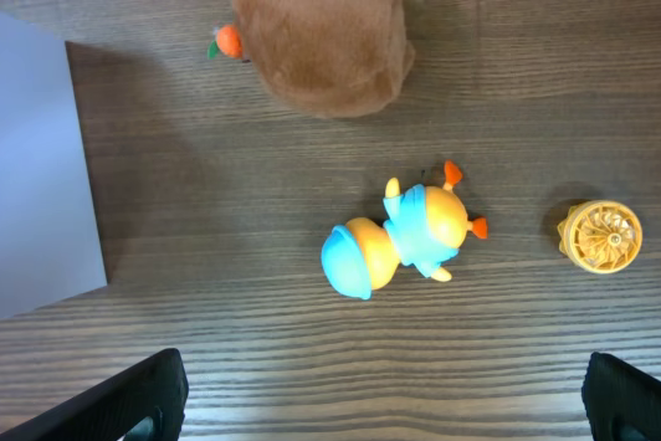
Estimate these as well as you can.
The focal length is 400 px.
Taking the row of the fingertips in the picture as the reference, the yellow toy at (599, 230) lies above it.
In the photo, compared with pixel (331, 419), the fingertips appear higher.
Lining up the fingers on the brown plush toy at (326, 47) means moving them 0.03 metres left and 0.07 metres up.
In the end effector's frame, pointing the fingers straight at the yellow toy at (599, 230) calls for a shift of 0.14 metres right and 0.05 metres down.
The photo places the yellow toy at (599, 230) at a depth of 0.27 metres.
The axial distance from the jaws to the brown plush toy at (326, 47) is 0.16 metres.
